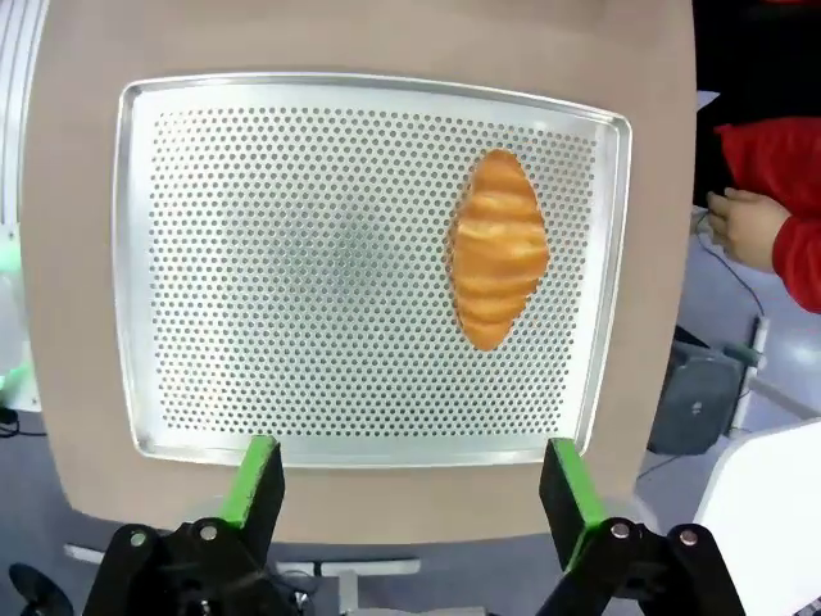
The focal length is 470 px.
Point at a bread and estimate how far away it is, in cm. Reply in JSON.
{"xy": [498, 248], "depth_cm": 30.7}
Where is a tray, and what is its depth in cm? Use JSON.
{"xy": [284, 257], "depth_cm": 33.4}
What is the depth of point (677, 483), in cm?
157.6
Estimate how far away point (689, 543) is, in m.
0.080
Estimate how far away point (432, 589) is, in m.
1.536
